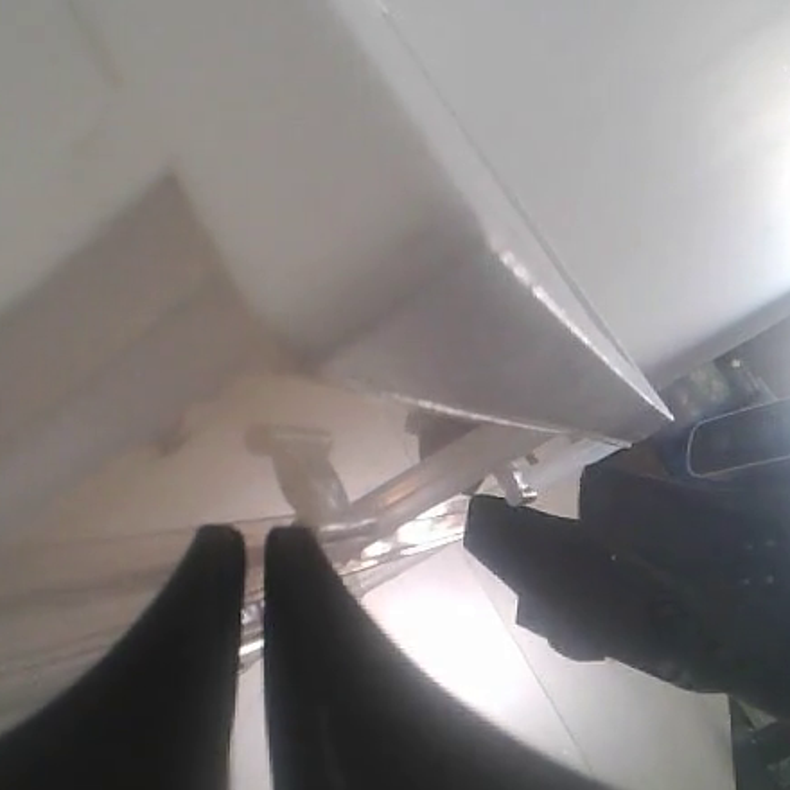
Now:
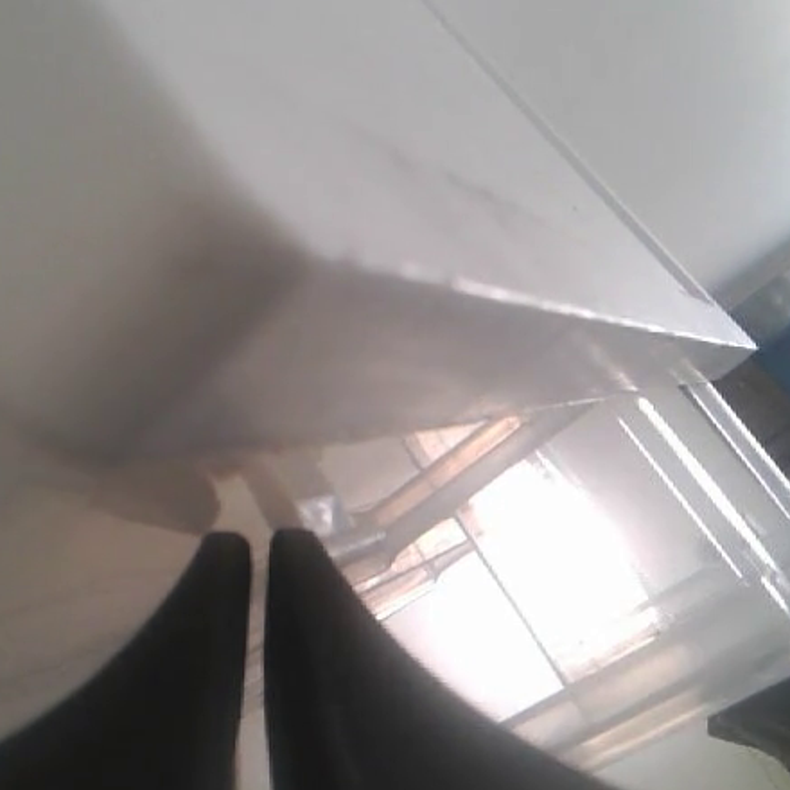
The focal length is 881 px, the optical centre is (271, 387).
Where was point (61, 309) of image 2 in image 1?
[289, 258]
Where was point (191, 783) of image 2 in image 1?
on the gripper
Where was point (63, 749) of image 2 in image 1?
on the gripper
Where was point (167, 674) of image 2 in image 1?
on the gripper
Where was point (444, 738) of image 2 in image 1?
on the gripper
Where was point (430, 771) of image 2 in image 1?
on the gripper
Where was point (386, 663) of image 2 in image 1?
on the gripper
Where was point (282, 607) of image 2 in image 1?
on the gripper
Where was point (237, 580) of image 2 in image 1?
on the gripper
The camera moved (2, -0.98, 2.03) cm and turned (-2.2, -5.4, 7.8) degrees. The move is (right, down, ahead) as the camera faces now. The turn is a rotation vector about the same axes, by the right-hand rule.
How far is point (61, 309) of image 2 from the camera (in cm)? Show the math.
Match in image 1: (289, 258)
Lens distortion: small
With the camera's turn undone = (289, 258) rotated by (2.2, 5.4, -7.8) degrees = (352, 216)
Parallax in x = 352 - 61 = 291 px
Pixels from centre = 352 - 271 = 81 px
Depth = (focal length * move right - pixels from centre * move ahead) / parallax = (881 * 2 - 81 * 2.03) / 291 = (1762 - 164.43) / 291 = 1597.57 / 291 = 5.5 cm
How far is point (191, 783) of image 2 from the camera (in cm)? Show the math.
Match in image 1: it moves with the camera, so can't triangulate
Depth by eye ≈ 6.0 cm
